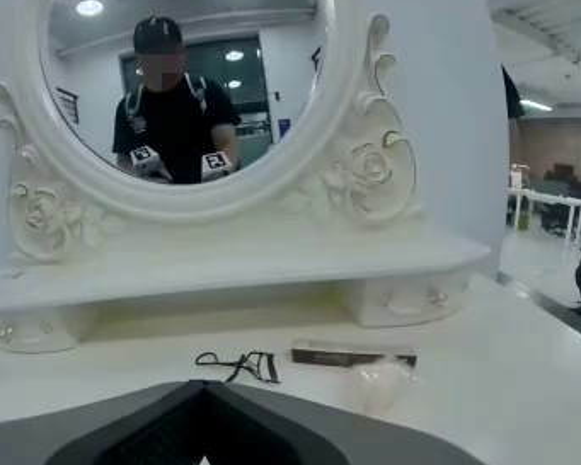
Length of the straight line joining the pale pink puff near (379,382) and pixel (370,232)? Don't guess: give "none" if it isn't shown.
Answer: 24.1 centimetres
Is the gap between the camera and pixel (391,103) smaller than 60 centimetres?
Answer: yes
